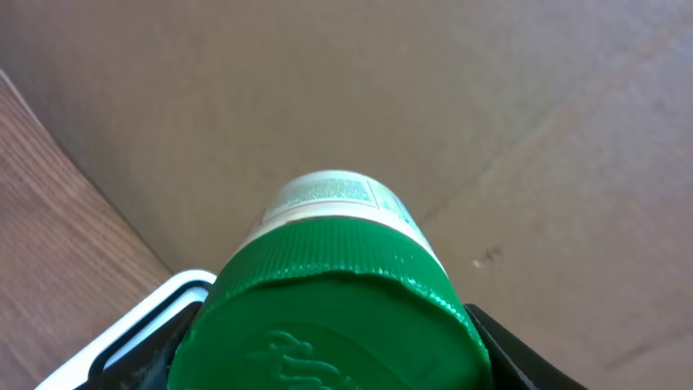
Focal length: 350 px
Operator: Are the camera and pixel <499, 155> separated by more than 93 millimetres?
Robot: yes
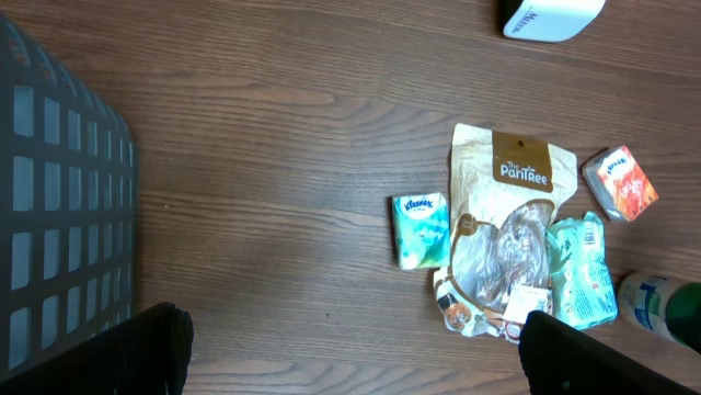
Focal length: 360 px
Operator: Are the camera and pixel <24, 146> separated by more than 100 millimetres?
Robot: yes
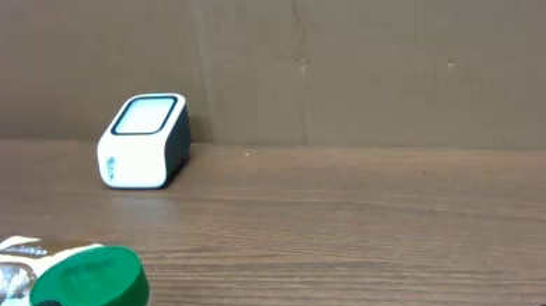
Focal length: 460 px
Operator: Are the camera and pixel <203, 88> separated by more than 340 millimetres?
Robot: yes
